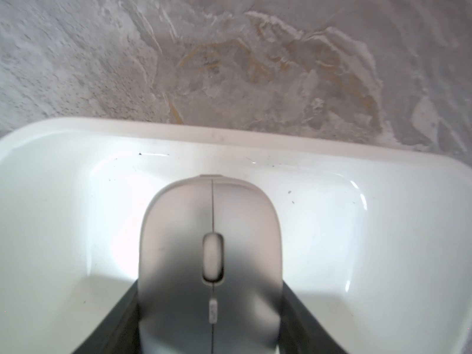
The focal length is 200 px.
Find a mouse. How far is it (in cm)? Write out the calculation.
Position in the image: (211, 279)
Edges: (139, 264), (281, 264)
Apparent size = 281 - 139 = 142 px
Real size ≈ 5.2 cm
Distance from the camera = focal length * real size / apparent size = 200 * 5.2 / 142 = 7.3 cm
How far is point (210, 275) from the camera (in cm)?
7.1
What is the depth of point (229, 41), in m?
0.13
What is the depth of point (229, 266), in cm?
7.1
